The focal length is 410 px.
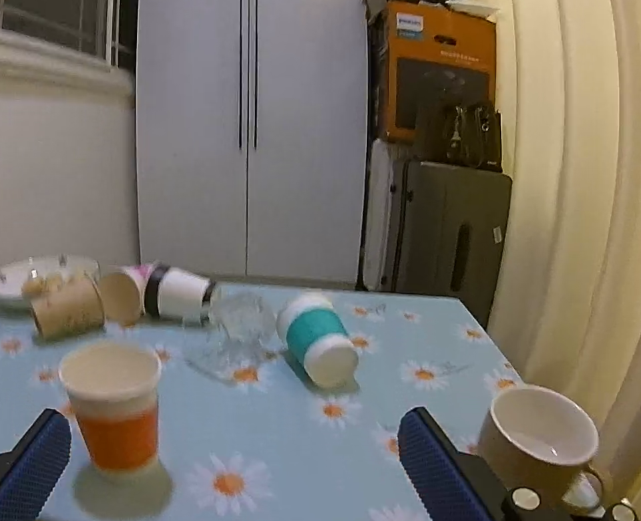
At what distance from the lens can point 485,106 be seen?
4.073 ft

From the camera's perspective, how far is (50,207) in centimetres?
107.0

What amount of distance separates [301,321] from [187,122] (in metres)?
1.474

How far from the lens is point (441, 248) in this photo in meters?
1.294

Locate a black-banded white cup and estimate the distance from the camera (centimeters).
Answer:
(180, 293), 50.3 centimeters

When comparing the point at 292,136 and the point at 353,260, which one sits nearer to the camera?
the point at 292,136

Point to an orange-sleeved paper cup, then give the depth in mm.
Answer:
[117, 409], 222 mm

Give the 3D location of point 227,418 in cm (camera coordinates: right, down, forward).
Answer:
(-8.1, 14.3, 34.5)

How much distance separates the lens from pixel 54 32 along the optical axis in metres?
0.996

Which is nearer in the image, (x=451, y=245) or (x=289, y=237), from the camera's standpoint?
(x=451, y=245)

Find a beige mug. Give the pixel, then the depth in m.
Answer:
[540, 439], 0.298 m

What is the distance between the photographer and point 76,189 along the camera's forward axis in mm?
1221

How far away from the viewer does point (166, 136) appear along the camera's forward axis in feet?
5.387

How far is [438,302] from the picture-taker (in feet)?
2.218

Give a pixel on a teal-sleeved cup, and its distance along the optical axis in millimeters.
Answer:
(313, 339), 407 millimeters

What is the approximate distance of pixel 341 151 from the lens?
1.703m

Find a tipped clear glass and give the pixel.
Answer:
[237, 329]

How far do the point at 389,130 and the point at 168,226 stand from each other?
1045 mm

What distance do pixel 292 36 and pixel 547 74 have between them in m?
1.030

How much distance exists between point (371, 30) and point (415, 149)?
2.105 feet

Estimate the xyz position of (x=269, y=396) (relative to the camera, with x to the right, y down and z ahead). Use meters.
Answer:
(-0.048, 0.134, 0.386)

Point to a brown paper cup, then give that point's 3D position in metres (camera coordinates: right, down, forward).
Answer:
(67, 313), at (-0.307, 0.061, 0.429)

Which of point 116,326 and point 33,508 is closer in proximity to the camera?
point 33,508
